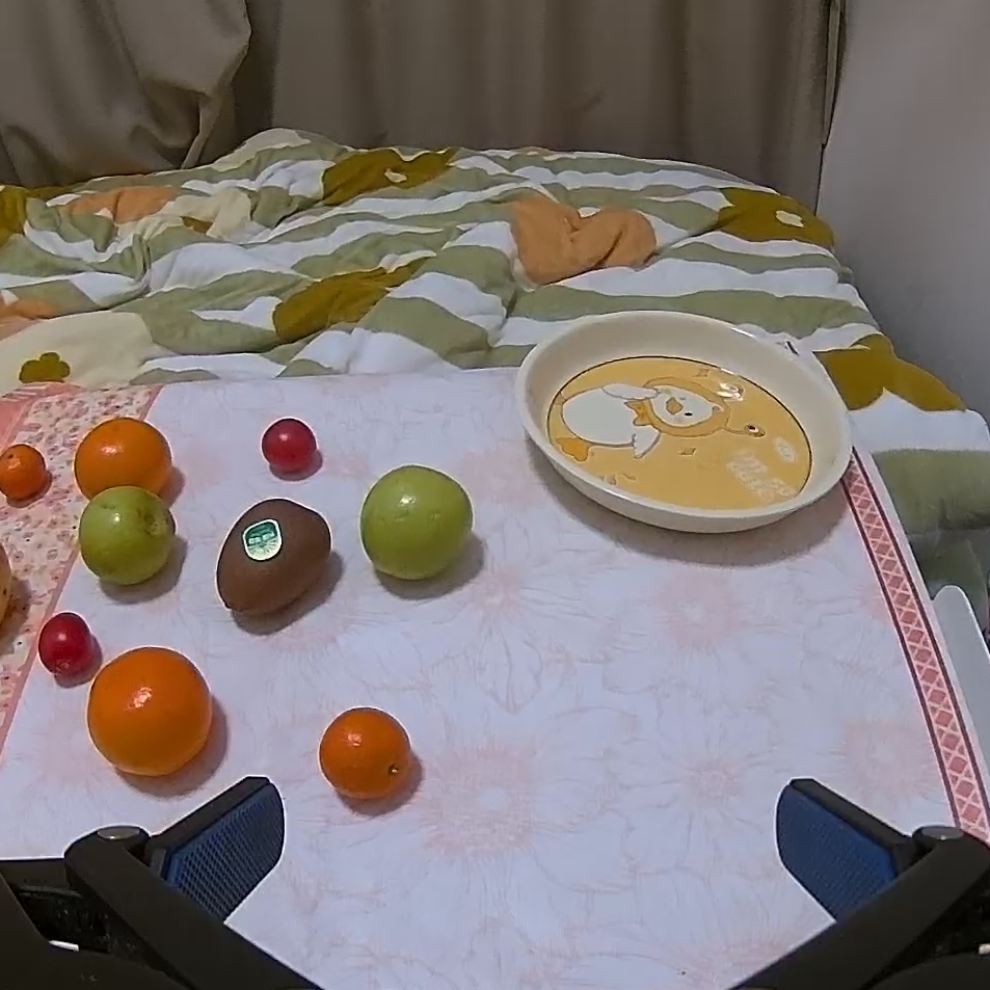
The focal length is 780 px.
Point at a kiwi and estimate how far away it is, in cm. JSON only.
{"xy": [273, 556], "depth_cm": 34.9}
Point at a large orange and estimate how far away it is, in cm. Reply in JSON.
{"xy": [146, 705], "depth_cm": 29.3}
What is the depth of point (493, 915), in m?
0.283
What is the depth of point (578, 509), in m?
0.424
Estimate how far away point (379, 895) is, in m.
0.286
